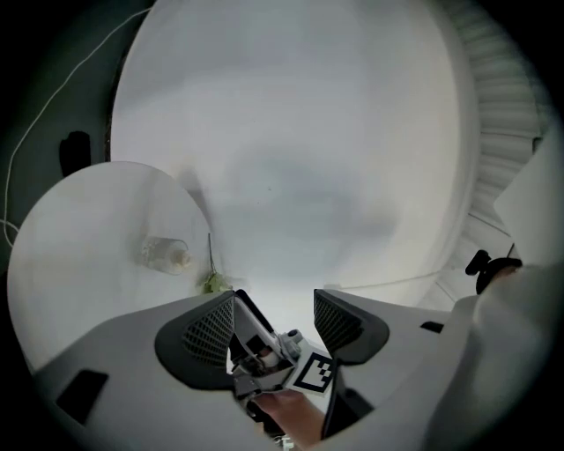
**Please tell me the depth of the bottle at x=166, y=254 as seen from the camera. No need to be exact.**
0.25 meters

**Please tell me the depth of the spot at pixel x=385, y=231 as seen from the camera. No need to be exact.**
0.55 meters

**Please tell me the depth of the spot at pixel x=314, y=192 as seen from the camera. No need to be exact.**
0.47 meters

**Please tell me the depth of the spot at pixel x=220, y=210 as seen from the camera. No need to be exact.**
0.50 meters

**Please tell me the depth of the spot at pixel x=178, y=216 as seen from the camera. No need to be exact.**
0.29 meters

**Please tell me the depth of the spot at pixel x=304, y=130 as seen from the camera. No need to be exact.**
0.39 meters

